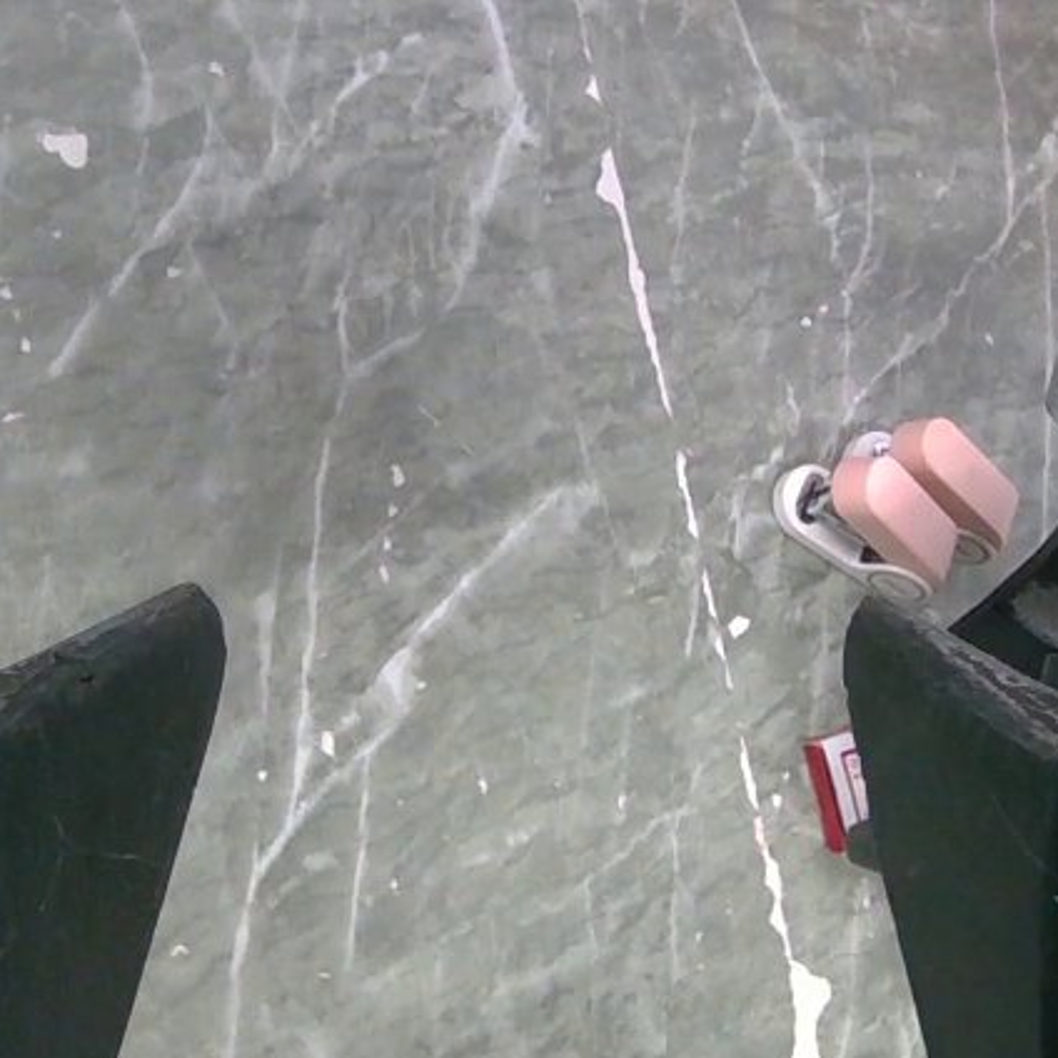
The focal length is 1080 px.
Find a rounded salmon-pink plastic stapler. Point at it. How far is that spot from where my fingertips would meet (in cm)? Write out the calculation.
Where the fingertips would meet: pixel (527, 610), depth ≈ 14.9 cm
Rounded salmon-pink plastic stapler: pixel (902, 515), depth ≈ 36.0 cm
Ahead = object depth - fingertip depth = 36.0 - 14.9 = 21.1 cm
Right of the fingertips ≈ 11.7 cm
Down from the fingertips ≈ -0.7 cm
Straight-line distance = sqrt(ahead^2 + right^2 + down^2) = sqrt(21.1^2 + 11.7^2 + (-0.7)^2) = 24.1 cm
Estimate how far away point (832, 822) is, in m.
0.368
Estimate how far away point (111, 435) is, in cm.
30.4
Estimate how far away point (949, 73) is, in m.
0.474
